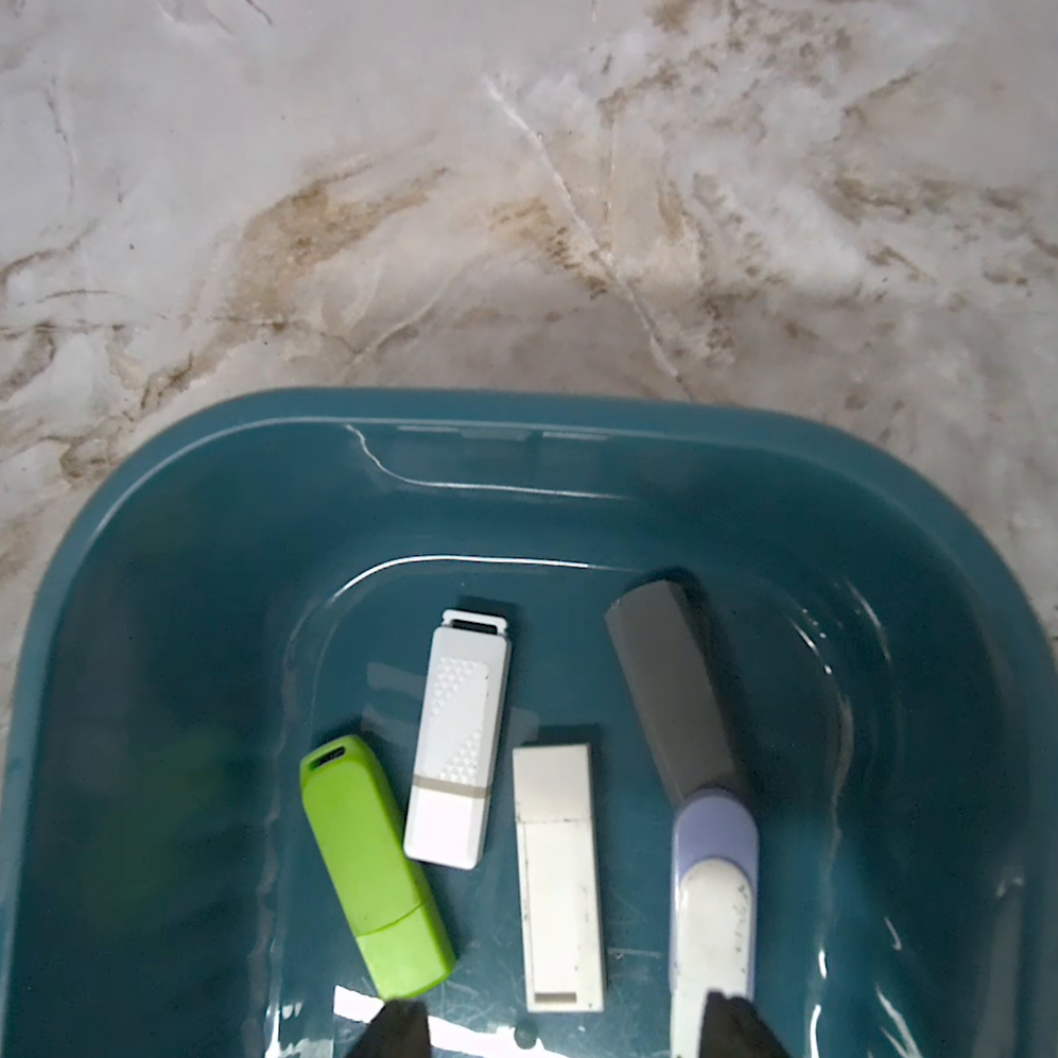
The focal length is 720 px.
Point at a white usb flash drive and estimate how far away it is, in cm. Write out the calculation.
Location: (467, 652)
Opposite edges: (418, 733), (495, 744)
Size in the image = √((495 - 418)² + (744 - 733)²) = 78 px
Actual size ≈ 1.8 cm
Depth = focal length · actual size / size in the image = 720 · 1.8 / 78 = 16.6 cm
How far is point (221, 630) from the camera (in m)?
0.156
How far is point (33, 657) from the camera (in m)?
0.119
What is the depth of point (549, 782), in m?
0.163
